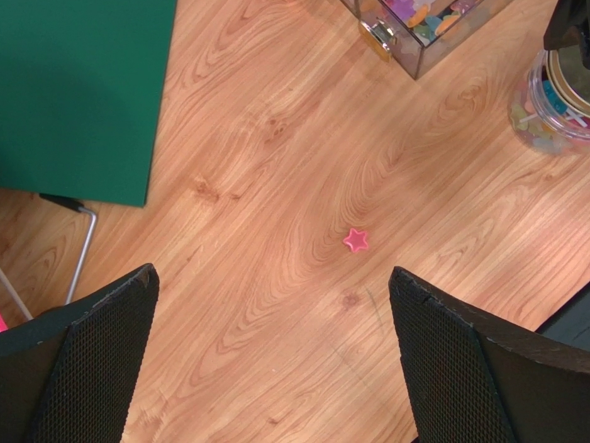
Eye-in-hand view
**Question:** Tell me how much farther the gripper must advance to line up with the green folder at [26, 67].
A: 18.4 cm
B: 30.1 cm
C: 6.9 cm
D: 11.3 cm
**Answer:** B

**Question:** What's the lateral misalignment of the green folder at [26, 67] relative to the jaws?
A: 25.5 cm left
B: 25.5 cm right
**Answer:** A

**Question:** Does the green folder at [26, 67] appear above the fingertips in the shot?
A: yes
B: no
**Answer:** A

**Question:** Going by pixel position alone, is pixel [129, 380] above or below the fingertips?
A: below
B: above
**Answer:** A

